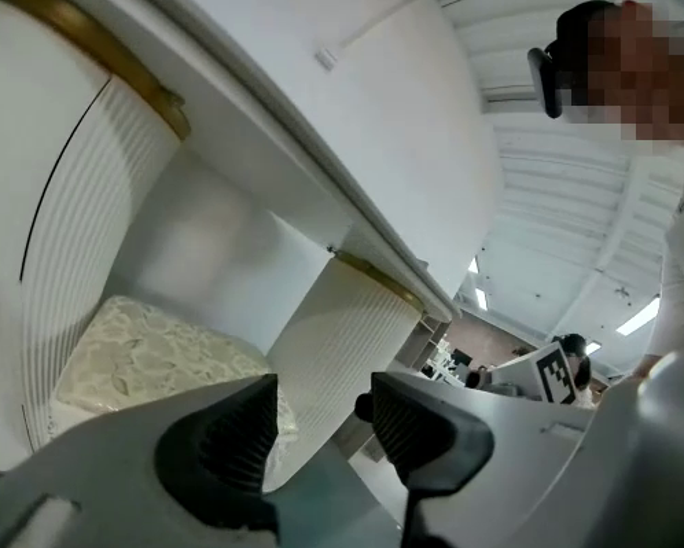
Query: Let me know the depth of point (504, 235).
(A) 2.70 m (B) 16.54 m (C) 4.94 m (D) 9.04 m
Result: (A) 2.70 m
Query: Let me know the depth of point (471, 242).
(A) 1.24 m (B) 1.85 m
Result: (B) 1.85 m
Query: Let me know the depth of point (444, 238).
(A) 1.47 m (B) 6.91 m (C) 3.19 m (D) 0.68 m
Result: (A) 1.47 m
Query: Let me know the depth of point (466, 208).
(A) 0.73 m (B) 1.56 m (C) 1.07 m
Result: (B) 1.56 m
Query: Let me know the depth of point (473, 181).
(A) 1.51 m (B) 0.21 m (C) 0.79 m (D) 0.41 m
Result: (A) 1.51 m
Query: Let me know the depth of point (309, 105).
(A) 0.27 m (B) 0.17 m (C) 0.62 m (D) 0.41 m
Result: (C) 0.62 m
